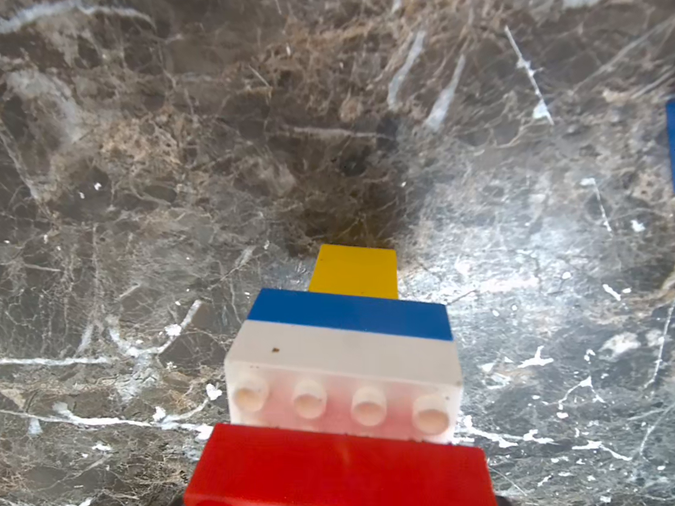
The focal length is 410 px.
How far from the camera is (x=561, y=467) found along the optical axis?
21.3cm

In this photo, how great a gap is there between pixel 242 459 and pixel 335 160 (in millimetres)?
108

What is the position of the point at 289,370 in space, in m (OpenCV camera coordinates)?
(-0.013, 0.029, 0.106)

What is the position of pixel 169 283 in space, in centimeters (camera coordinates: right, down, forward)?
(-7.9, 1.4, 19.1)

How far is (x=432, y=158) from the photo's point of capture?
0.16 meters

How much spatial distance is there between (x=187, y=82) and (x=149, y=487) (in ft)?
0.77

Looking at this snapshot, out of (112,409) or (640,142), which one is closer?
(640,142)

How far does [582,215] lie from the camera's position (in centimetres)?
16.0

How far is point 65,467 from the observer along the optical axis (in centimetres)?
25.6

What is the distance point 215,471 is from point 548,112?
148 mm

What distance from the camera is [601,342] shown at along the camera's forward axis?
0.592ft

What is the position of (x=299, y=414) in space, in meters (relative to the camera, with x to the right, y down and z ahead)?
(-0.010, 0.041, 0.106)

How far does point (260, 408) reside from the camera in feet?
0.35

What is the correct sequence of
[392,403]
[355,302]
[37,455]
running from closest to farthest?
[392,403] → [355,302] → [37,455]

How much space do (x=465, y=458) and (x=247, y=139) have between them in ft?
0.42

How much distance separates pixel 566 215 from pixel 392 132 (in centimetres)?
7.4

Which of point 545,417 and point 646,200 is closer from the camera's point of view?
point 646,200

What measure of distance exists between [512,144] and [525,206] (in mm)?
23

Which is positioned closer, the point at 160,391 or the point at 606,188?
the point at 606,188

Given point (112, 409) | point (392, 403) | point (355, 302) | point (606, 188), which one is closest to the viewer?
point (392, 403)

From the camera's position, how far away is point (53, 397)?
23.0cm

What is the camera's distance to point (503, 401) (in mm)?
199

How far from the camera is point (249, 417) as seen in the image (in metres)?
0.11
